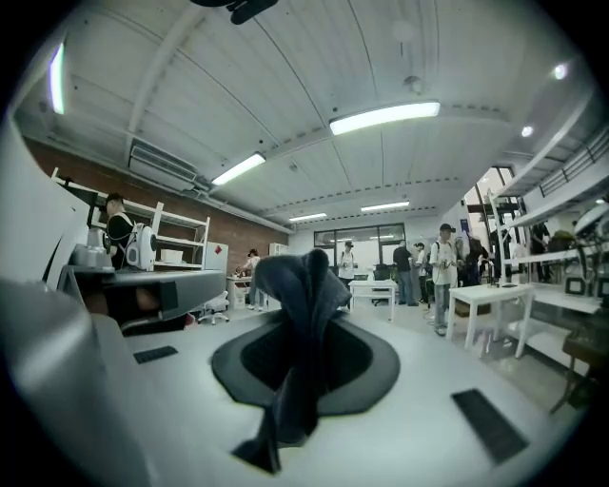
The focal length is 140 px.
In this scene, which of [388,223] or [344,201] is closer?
[344,201]

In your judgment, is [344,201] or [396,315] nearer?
[396,315]

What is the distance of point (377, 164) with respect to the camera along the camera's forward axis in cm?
229.5

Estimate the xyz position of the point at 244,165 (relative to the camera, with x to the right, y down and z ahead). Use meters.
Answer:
(-0.945, -1.072, 1.866)

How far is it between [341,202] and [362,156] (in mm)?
1437

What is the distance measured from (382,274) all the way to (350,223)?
6.956 feet

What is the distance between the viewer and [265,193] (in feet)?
11.479

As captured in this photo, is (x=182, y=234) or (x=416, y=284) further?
(x=416, y=284)

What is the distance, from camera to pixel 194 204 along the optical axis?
111.96 inches

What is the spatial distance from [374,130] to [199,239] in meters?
3.854

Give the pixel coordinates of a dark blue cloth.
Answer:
(303, 286)

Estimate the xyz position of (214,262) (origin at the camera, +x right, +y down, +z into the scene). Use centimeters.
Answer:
(-196.3, 49.3, 266.9)

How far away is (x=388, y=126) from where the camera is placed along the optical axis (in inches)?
57.82

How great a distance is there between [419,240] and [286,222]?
4514 millimetres

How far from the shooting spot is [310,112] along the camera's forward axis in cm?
141.9

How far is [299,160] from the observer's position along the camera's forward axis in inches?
91.41

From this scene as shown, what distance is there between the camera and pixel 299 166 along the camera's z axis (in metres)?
2.499

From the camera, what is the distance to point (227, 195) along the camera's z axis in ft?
11.479
